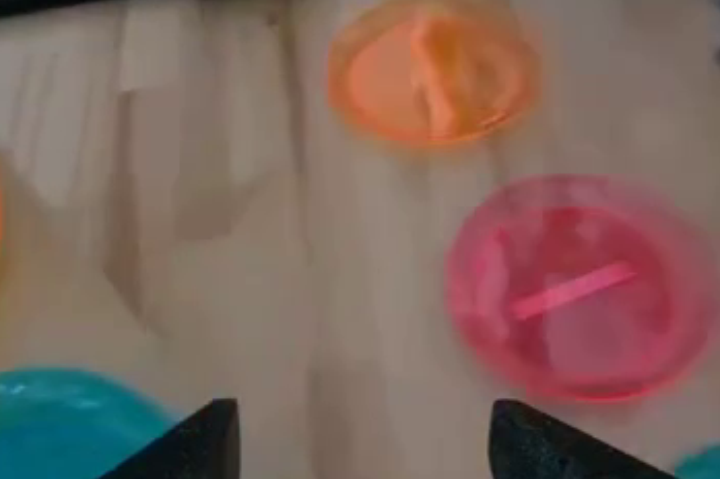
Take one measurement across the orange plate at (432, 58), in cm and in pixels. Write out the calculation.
True span ≈ 16.1 cm
Edge pixels: (328, 76), (540, 64)
Span in pixels = sqrt((540 - 328)^2 + (76 - 64)^2) = 212 px
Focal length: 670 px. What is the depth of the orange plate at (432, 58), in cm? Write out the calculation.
Distance = focal length * true span / span in pixels = 670 * 16.1 / 212 = 50.9 cm
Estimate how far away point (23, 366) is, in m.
0.264
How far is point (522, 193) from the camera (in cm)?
44.9
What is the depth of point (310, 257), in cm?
44.4
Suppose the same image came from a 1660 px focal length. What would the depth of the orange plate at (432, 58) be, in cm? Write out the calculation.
Distance = focal length * true span / span in pixels = 1660 * 16.1 / 212 = 126.1 cm
